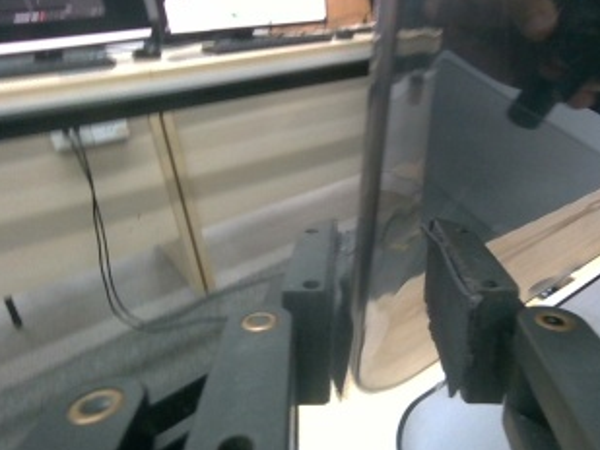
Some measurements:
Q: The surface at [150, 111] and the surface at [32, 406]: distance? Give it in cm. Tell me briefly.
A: A string stretched from the surface at [150, 111] to the surface at [32, 406] would measure 86.4 cm.
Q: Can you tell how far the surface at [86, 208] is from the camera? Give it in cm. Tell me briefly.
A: The z-distance from the camera to the surface at [86, 208] is 115.3 cm.
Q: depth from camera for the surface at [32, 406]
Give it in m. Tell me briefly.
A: From the viewpoint of this photo, the surface at [32, 406] is 1.152 m away.
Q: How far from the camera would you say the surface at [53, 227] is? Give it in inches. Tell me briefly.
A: The surface at [53, 227] sits 44.7 in from the camera.
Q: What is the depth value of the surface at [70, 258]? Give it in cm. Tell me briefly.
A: From the viewpoint of this photo, the surface at [70, 258] is 119.0 cm away.
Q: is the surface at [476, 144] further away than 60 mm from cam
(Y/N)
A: Y
